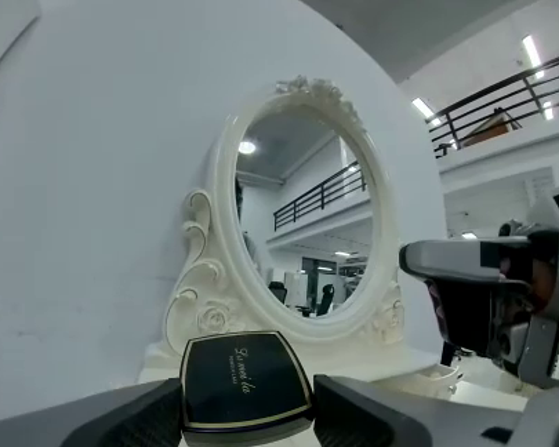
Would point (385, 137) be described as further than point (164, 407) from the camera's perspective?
Yes

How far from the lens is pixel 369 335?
1.613 ft

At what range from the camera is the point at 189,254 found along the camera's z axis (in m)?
0.34

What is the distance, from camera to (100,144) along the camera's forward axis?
0.34 m

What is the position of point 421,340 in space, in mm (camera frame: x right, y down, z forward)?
(596, 430, 691)

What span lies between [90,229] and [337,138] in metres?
0.69

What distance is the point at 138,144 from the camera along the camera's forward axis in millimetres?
375

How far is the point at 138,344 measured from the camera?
0.28m

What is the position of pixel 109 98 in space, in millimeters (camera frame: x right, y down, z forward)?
(-362, -311, 365)

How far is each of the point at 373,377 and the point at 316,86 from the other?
73.2cm

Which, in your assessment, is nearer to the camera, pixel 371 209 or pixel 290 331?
pixel 290 331

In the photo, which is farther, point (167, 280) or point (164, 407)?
point (167, 280)

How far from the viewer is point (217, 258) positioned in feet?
1.16

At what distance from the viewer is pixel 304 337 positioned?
38.9 cm

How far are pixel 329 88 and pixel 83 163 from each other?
645 millimetres

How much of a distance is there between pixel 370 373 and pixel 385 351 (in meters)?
0.21

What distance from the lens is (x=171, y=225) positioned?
1.207ft

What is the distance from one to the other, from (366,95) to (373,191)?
0.45m

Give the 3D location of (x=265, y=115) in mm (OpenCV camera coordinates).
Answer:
(-28, -272, 516)

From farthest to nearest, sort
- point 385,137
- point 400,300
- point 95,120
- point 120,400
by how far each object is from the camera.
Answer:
point 385,137 > point 400,300 > point 95,120 > point 120,400

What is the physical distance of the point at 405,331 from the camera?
63.3 cm

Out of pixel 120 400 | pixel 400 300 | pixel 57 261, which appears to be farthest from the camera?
pixel 400 300

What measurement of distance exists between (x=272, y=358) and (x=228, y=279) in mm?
269
